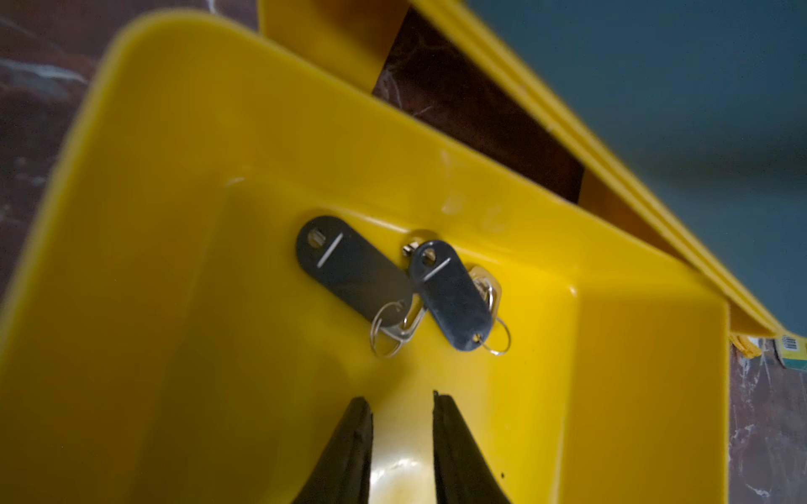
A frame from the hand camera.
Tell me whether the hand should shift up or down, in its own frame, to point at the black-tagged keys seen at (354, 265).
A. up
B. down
A
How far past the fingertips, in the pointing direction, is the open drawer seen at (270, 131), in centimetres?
1.6 centimetres.
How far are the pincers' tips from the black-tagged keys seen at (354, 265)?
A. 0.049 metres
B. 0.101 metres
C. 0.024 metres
A
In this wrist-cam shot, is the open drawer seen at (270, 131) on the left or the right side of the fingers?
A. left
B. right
A
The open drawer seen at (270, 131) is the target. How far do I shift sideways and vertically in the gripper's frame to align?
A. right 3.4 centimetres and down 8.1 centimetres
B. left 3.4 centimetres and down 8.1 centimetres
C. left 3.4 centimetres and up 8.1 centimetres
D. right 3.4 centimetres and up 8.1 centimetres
C
